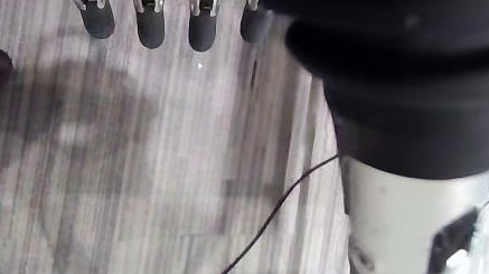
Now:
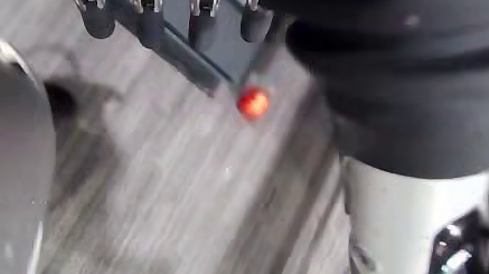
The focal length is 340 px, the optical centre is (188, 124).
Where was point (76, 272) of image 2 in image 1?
[93, 208]
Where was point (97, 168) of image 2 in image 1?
[65, 109]
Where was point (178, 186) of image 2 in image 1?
[154, 95]
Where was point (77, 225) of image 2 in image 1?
[73, 168]
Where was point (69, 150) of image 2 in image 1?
[28, 103]
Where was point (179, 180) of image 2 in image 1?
[153, 90]
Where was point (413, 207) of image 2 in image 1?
on the gripper
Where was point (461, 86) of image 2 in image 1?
on the gripper
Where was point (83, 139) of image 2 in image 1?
[36, 87]
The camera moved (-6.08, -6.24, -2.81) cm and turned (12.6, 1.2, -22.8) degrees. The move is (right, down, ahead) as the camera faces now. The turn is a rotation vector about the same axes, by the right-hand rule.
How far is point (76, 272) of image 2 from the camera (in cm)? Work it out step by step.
Same point in image 1: (93, 208)
Lens distortion: small
Without the rotation = (93, 208) rotated by (-12.6, -1.2, 22.8) degrees = (36, 242)
Parallax in x = 36 - 76 = -40 px
Pixels from centre = 36 - 188 = -152 px
Depth = (focal length * move right - pixels from centre * move ahead) / parallax = (340 * (-6.08) - (-152) * (-2.81)) / (-40) = (-2067.2 - 427.12) / (-40) = -2494.32 / (-40) = 62.4 cm
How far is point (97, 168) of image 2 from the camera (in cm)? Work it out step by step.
Same point in image 1: (65, 109)
Lens distortion: small
Without the rotation = (65, 109) rotated by (-12.6, -1.2, 22.8) degrees = (58, 134)
Parallax in x = 58 - 97 = -39 px
Pixels from centre = 58 - 188 = -130 px
Depth = (focal length * move right - pixels from centre * move ahead) / parallax = (340 * (-6.08) - (-130) * (-2.81)) / (-39) = (-2067.2 - 365.3) / (-39) = -2432.5 / (-39) = 62.4 cm
